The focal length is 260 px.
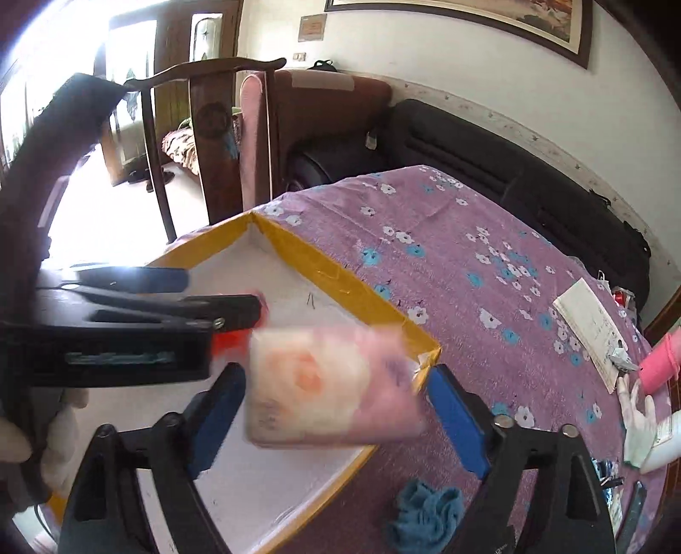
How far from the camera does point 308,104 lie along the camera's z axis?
1021mm

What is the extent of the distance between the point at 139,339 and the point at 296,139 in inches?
52.53

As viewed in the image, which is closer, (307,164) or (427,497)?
(427,497)

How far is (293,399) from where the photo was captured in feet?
0.335

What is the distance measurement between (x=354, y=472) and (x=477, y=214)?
477 mm

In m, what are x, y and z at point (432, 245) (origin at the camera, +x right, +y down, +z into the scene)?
(0.130, -0.066, 0.335)

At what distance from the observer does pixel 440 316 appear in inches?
9.87

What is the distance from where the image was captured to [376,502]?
0.137m

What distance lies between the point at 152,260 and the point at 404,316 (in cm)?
22.3

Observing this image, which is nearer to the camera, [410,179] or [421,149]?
[410,179]

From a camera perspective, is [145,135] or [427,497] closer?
[427,497]

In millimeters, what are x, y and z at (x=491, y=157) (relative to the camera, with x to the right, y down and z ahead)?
(797, -702, 1038)

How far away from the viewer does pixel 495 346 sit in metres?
0.234

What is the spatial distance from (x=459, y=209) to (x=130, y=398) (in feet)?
1.766

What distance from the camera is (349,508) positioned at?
132 millimetres

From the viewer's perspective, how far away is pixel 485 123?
109.6 centimetres

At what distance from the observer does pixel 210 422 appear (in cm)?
7.3
